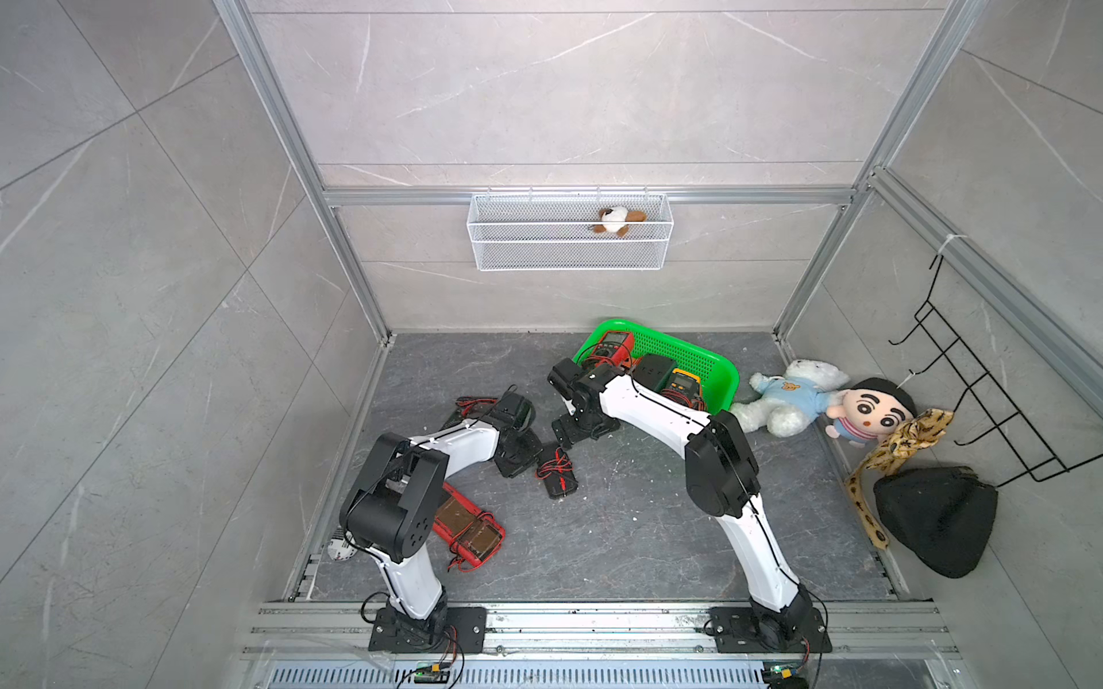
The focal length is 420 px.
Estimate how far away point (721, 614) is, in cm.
76.2
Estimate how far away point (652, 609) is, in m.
0.783
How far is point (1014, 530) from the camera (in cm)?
63.9
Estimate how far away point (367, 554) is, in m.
0.503
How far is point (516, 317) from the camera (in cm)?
123.1
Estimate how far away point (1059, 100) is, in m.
0.575
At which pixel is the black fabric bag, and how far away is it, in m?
(947, 515), 0.671 m
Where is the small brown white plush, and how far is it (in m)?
(612, 219), 0.890 m
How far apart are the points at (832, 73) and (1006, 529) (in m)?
0.826
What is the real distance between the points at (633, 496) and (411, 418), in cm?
57.1
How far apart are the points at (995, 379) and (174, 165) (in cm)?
127.9
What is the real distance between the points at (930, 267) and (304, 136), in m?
1.218
